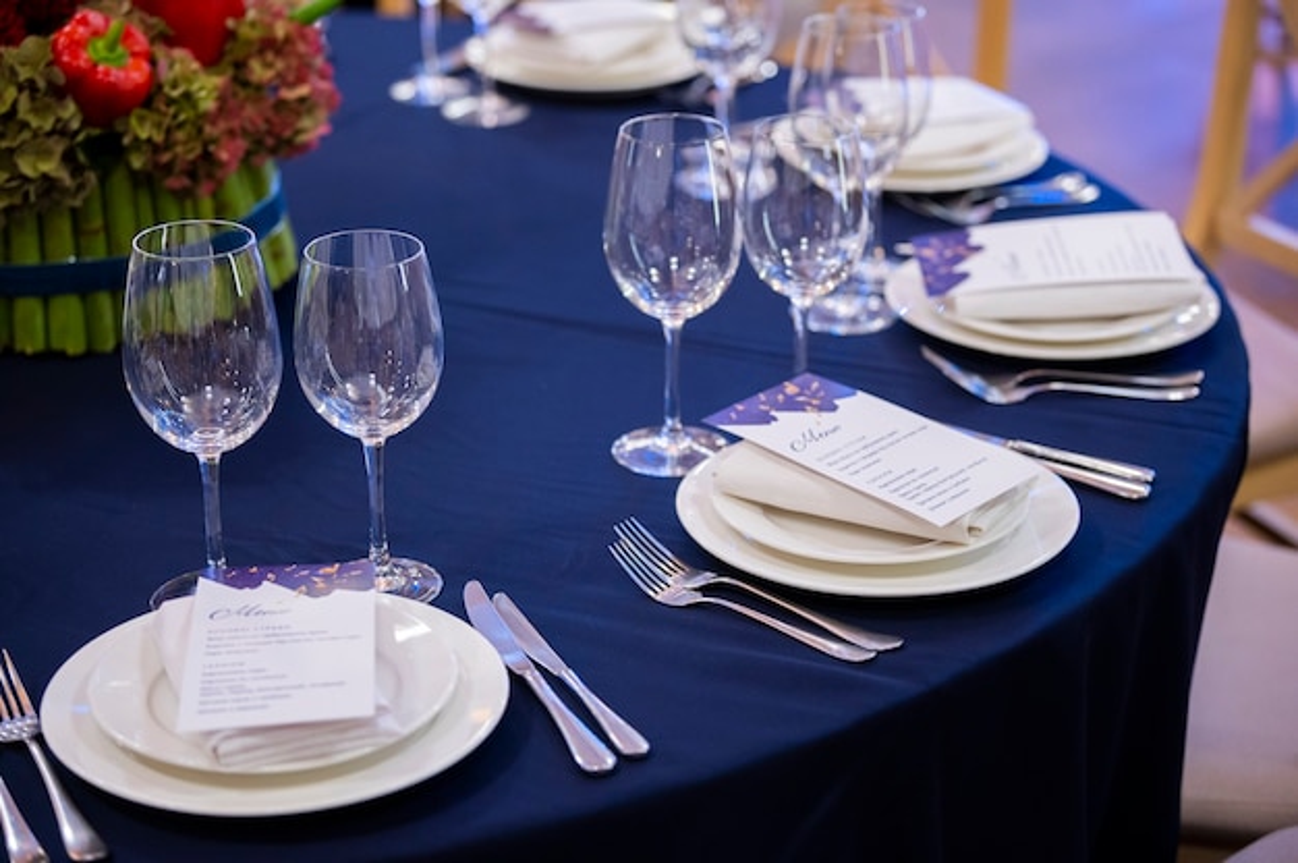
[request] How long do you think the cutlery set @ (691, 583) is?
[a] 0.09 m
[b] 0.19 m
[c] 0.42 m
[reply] b
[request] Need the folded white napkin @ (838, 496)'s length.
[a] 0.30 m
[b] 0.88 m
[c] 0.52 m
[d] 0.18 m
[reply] d
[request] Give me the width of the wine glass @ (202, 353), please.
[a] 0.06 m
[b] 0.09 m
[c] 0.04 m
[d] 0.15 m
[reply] b
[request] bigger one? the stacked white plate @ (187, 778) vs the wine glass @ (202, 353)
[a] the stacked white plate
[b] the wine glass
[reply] a
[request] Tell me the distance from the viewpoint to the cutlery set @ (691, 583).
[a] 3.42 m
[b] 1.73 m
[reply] b
